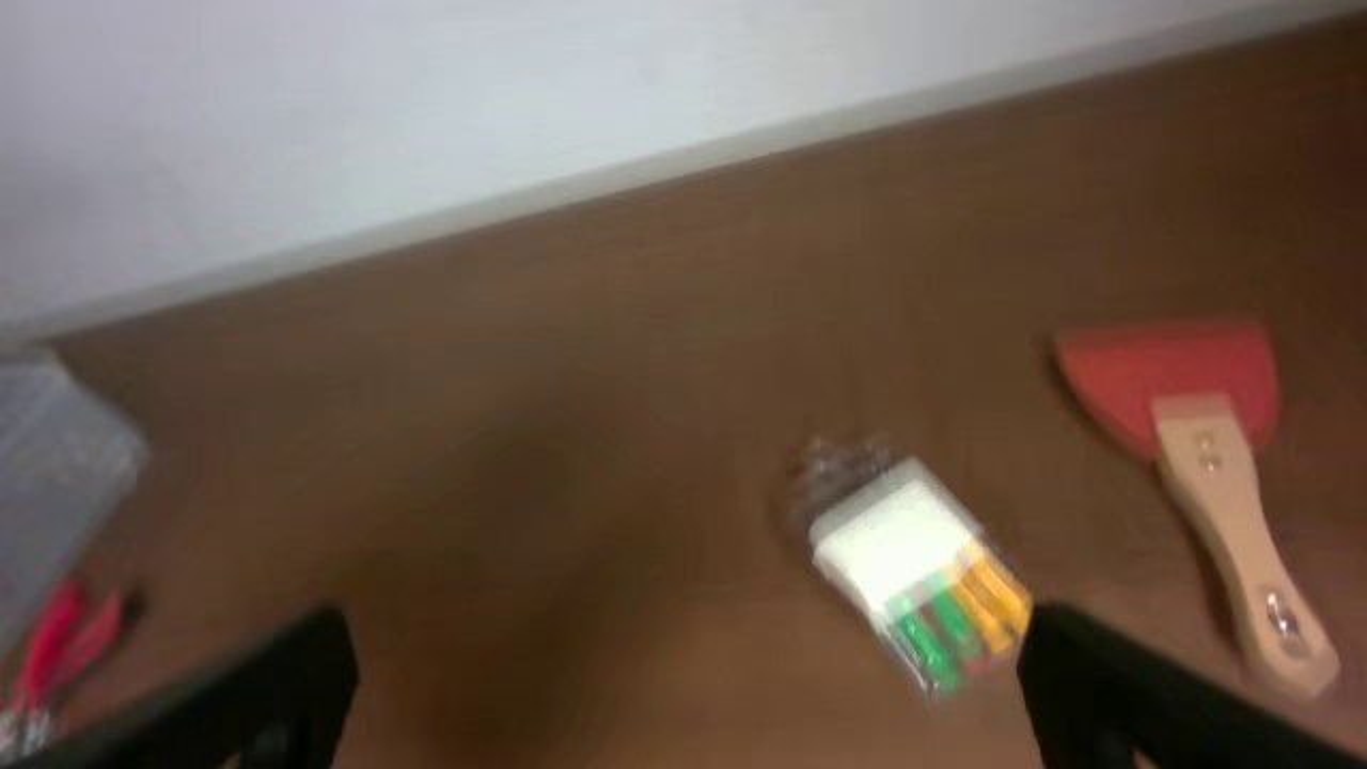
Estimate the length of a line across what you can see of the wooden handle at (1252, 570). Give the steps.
True size ≈ 13.6 cm
Endpoints: (1178, 397), (1307, 697)
Size in the image = √((1307 - 1178)² + (697 - 397)²) = 327 px
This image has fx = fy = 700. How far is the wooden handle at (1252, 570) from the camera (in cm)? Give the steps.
Depth = focal length × true size / size in the image = 700 × 13.6 / 327 = 29.1 cm
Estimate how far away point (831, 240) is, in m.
0.507
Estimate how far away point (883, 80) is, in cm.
57.5
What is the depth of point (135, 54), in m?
0.562
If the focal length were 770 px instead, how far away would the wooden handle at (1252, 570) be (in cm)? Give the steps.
Depth = focal length × true size / size in the image = 770 × 13.6 / 327 = 32.0 cm
